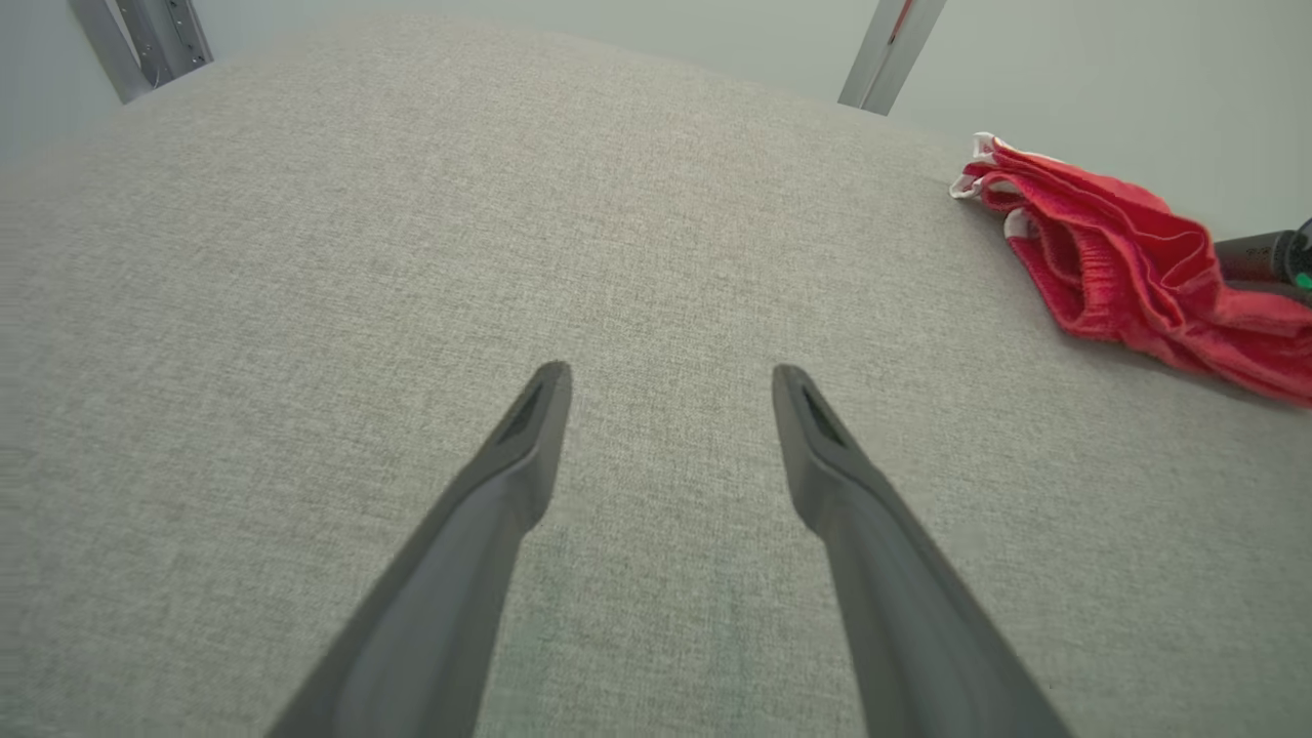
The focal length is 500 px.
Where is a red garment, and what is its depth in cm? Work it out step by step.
Pixel: (1118, 257)
Edges: (1116, 341), (1164, 203)
Apparent size = √((1164 - 1116)² + (341 - 203)²) = 146 px
Actual size ≈ 6.0 cm
Depth = focal length · actual size / apparent size = 500 · 6.0 / 146 = 20.5 cm
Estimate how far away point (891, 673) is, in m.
0.057
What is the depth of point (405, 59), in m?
0.308
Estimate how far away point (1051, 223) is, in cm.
24.9
